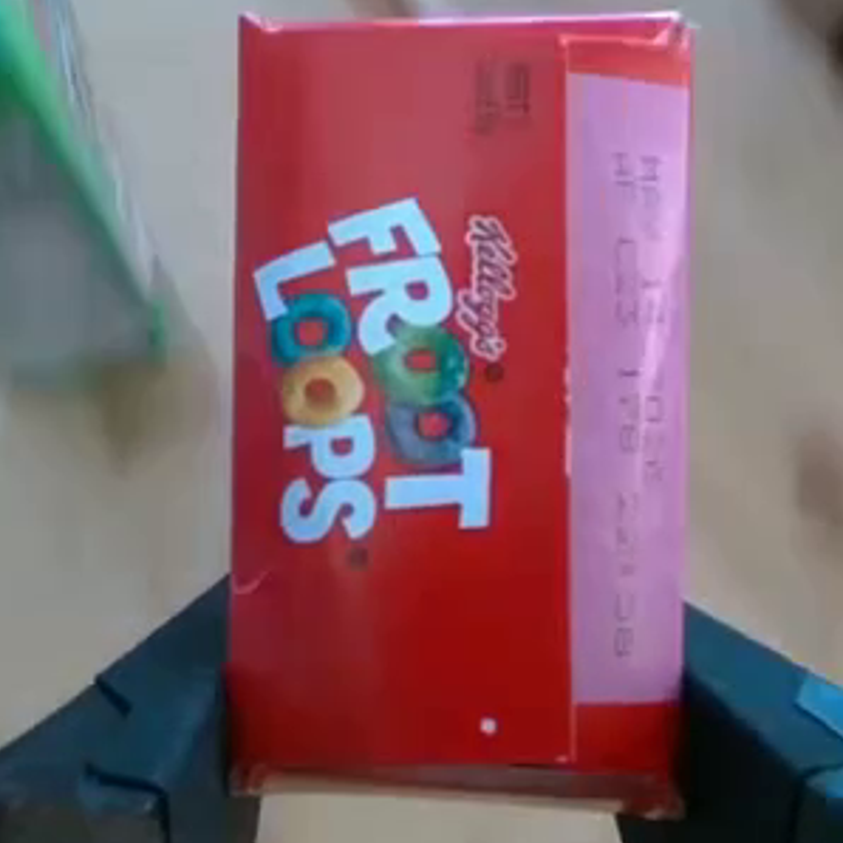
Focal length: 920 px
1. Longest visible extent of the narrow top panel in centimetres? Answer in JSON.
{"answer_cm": 6.4}
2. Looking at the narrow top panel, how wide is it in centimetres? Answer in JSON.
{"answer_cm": 3.8}
